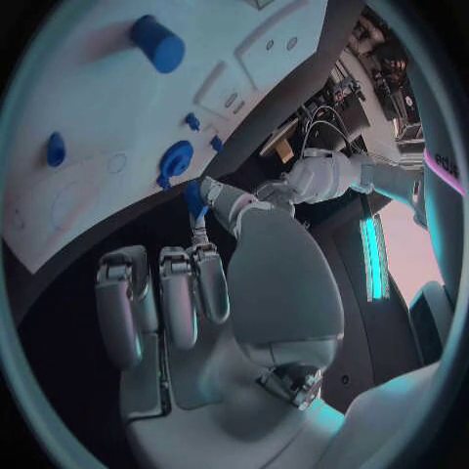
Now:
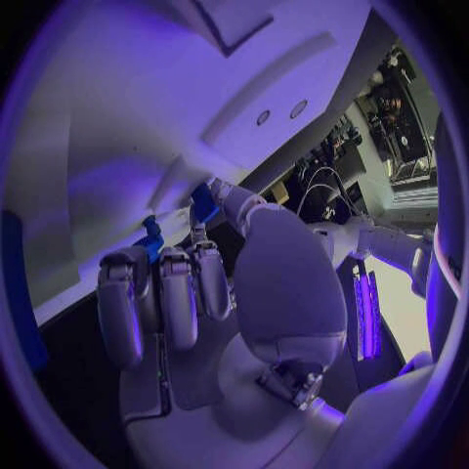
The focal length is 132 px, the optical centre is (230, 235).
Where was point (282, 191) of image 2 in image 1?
[286, 148]
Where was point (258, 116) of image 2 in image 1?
[266, 45]
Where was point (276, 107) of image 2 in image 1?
[276, 41]
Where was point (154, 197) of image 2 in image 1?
[199, 93]
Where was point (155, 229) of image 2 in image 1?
[195, 122]
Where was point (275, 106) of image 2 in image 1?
[275, 40]
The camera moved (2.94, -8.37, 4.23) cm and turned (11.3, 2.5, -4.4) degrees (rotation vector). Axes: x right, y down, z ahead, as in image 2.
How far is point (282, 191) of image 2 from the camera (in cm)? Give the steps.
Same point in image 1: (286, 148)
Lens distortion: too large to triangulate
Estimated depth ≈ 190.7 cm
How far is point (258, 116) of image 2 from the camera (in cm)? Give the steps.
Same point in image 1: (266, 45)
Lens distortion: too large to triangulate
Estimated depth ≈ 8.0 cm
